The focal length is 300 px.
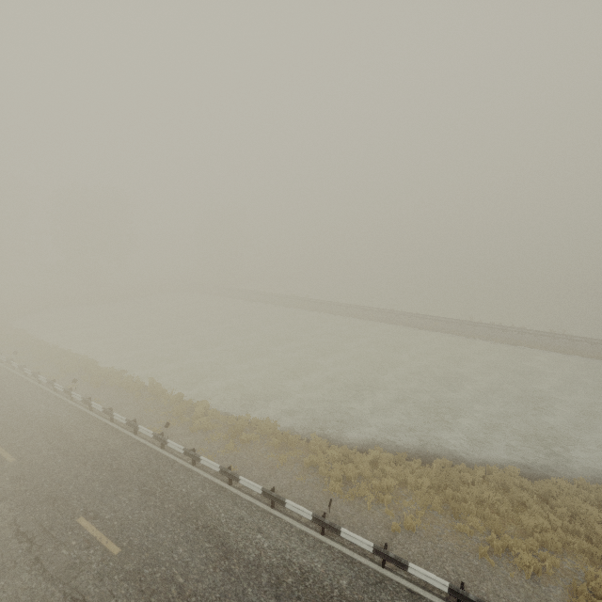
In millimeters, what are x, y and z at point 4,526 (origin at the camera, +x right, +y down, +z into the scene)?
(-9621, 7303, 9758)

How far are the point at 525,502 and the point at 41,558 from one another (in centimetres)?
1670

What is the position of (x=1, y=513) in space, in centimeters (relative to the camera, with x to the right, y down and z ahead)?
(-1016, 720, 1021)

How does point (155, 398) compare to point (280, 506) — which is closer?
point (280, 506)

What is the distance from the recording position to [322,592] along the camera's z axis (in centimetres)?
823

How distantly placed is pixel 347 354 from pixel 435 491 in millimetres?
16167

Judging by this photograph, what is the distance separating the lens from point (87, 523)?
32.6 feet

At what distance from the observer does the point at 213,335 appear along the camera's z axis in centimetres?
3219

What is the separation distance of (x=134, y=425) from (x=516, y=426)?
20.4 m

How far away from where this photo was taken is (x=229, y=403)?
18656mm

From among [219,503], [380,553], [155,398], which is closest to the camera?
[380,553]

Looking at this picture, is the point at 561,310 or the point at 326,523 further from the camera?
the point at 561,310

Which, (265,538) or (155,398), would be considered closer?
(265,538)

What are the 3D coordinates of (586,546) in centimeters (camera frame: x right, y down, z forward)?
(933, 801, 984)

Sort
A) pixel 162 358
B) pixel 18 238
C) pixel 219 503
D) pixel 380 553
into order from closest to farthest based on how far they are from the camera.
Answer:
pixel 380 553 → pixel 219 503 → pixel 162 358 → pixel 18 238

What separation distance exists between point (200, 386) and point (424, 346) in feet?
71.8

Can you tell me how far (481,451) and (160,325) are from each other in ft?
106

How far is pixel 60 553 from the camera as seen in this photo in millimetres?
8977

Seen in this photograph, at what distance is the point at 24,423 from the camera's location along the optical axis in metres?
15.0

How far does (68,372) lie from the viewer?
21.1 meters
